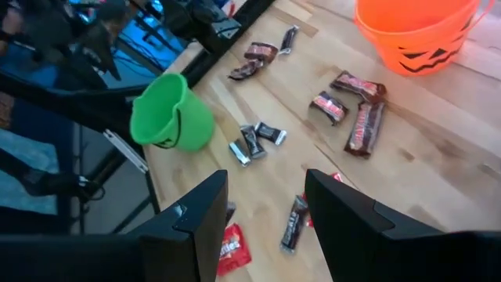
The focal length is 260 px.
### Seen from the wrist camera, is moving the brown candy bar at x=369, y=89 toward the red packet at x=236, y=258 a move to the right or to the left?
Left

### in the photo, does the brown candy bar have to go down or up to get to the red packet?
Down

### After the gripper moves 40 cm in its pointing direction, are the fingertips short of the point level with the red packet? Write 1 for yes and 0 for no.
0

